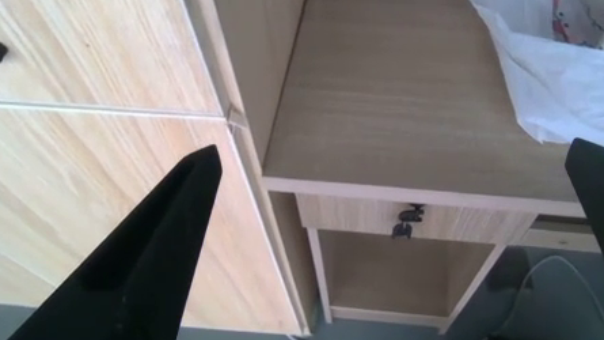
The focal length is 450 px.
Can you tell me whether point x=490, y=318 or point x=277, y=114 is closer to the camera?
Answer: Point x=277, y=114.
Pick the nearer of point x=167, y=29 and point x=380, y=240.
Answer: Point x=167, y=29.
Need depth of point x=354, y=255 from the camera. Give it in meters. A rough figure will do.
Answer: ~1.06m.
